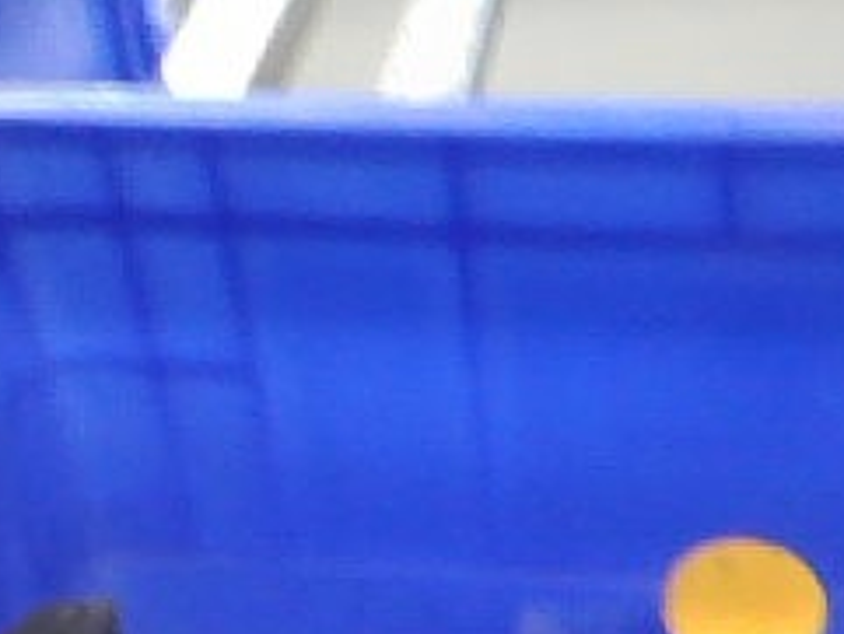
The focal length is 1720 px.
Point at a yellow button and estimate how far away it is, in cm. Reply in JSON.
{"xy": [751, 611], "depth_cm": 40.9}
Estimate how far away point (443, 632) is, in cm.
50.7
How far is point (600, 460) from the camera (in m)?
0.488
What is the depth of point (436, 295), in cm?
46.2
